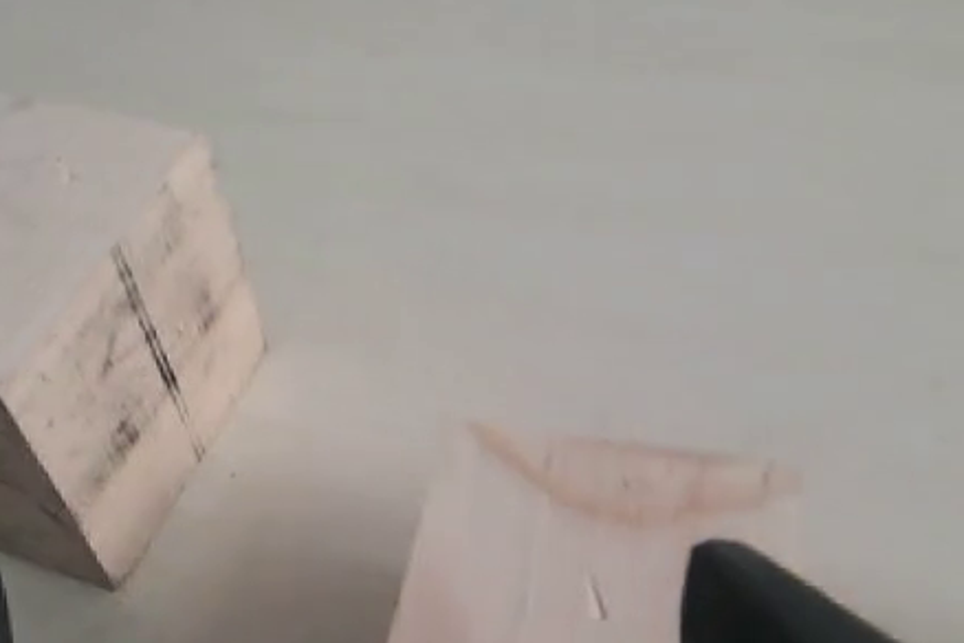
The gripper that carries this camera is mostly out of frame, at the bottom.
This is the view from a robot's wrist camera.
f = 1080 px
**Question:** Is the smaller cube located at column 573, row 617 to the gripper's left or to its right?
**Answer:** right

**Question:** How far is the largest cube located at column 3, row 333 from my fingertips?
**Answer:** 11.3 centimeters

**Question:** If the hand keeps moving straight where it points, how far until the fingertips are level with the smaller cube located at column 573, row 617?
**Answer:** 4.1 centimeters

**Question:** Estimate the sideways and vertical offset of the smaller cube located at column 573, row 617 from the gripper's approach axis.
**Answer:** right: 3.7 centimeters, down: 2.6 centimeters

